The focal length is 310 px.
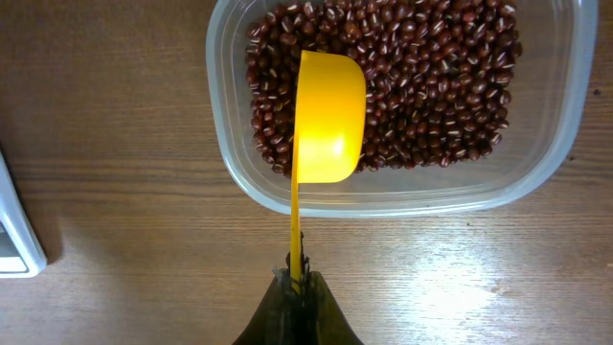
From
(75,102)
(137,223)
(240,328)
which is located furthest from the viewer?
(240,328)

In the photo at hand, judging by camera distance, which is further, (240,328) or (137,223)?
(240,328)

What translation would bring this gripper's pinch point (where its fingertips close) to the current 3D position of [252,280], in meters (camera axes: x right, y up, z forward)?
(-0.042, -0.055, 0.163)

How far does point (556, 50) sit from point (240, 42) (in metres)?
0.139

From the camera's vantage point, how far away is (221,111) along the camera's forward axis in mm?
145

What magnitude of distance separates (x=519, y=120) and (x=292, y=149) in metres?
0.124

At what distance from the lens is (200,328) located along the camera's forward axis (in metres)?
0.278

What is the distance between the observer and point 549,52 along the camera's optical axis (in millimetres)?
139

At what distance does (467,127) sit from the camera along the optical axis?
6.66 inches

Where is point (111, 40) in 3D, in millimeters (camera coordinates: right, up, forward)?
(-131, 90, 210)

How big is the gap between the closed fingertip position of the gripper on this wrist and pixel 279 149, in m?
0.091

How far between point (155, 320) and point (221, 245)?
0.106 metres

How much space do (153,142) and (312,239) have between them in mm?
140

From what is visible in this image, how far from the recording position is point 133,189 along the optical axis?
9.54 inches

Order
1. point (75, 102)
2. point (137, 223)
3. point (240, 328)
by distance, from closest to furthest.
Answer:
point (75, 102) → point (137, 223) → point (240, 328)

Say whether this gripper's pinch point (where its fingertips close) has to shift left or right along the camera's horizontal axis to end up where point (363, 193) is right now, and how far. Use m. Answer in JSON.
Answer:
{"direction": "right", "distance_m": 0.031}

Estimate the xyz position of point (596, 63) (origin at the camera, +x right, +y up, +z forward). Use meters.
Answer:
(0.179, 0.067, 0.189)

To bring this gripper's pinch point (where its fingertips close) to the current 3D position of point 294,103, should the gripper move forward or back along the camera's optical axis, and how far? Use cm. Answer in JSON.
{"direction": "forward", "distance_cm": 7.3}

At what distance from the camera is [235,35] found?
14.3 centimetres

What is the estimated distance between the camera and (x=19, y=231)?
0.244m

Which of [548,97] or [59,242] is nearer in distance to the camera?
[548,97]

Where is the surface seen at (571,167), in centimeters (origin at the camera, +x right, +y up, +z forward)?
(18.1, 0.3, 20.8)

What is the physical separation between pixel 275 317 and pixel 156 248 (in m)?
0.228

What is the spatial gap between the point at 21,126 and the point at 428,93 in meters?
0.292

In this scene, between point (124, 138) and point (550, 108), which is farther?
point (124, 138)

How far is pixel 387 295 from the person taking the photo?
251 millimetres

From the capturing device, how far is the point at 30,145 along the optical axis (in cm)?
23.9
